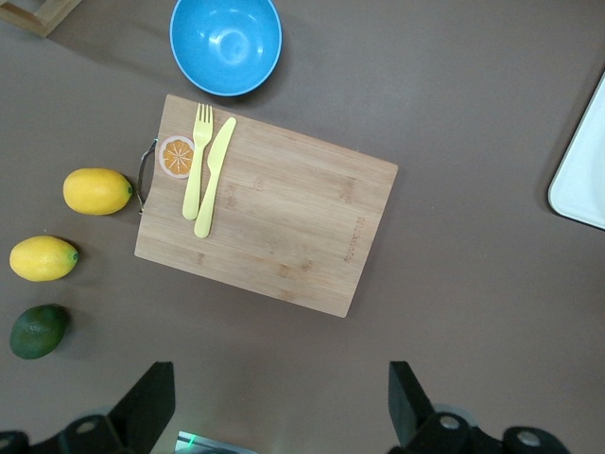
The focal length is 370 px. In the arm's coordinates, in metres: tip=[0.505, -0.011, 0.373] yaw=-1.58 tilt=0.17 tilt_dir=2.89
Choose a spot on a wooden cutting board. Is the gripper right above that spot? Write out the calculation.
Wooden cutting board: at (301, 199)
Where the gripper would land: (308, 210)
Offset right in the image ≈ -0.010 m
Offset up in the image ≈ 0.016 m
Image right, in the arm's axes = (cos(yaw), sin(yaw)) = (cos(-1.58), sin(-1.58)) = (-0.009, -1.000)
Image up, in the arm's axes = (-sin(yaw), cos(yaw)) = (1.000, -0.009)
Move = offset right * image right + offset up * image up = -0.010 * (-0.009, -1.000) + 0.016 * (1.000, -0.009) = (0.016, 0.010) m
Target = tip + move = (0.505, -0.011) + (0.016, 0.010) = (0.521, -0.001) m
Distance to move = sqrt(0.016^2 + 0.010^2) = 0.019 m
Lined up (within 0.02 m)? 0.019 < 0.02, so yes
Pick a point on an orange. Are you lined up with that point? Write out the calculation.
Orange: at (177, 147)
Where the gripper would land: (308, 210)
Offset right in the image ≈ -0.178 m
Offset up in the image ≈ 0.091 m
Image right, in the arm's axes = (cos(yaw), sin(yaw)) = (cos(-1.58), sin(-1.58)) = (-0.009, -1.000)
Image up, in the arm's axes = (-sin(yaw), cos(yaw)) = (1.000, -0.009)
Move = offset right * image right + offset up * image up = -0.178 * (-0.009, -1.000) + 0.091 * (1.000, -0.009) = (0.093, 0.177) m
Target = tip + move = (0.505, -0.011) + (0.093, 0.177) = (0.598, 0.166) m
Distance to move = sqrt(0.093^2 + 0.177^2) = 0.200 m
Lined up (within 0.02 m)? 0.200 >= 0.02, so no
